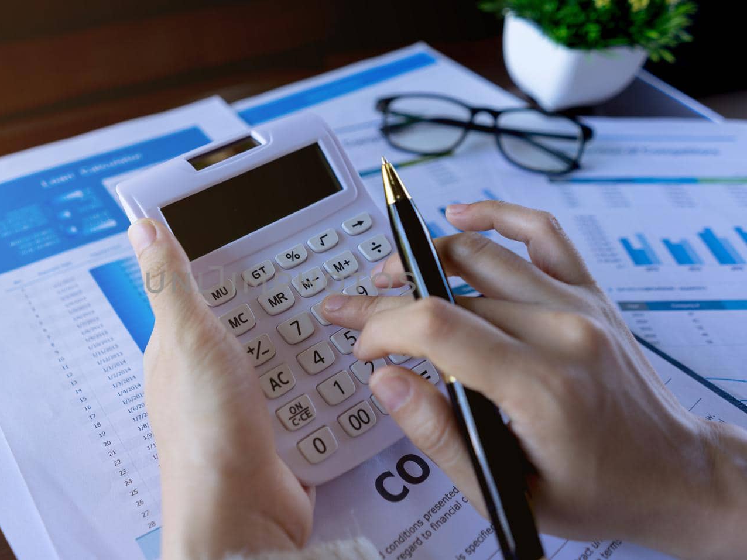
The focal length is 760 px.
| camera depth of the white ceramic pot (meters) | 0.461 |
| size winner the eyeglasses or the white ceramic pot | eyeglasses |
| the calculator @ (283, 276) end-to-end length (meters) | 0.152 |
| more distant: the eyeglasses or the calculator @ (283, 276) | eyeglasses |
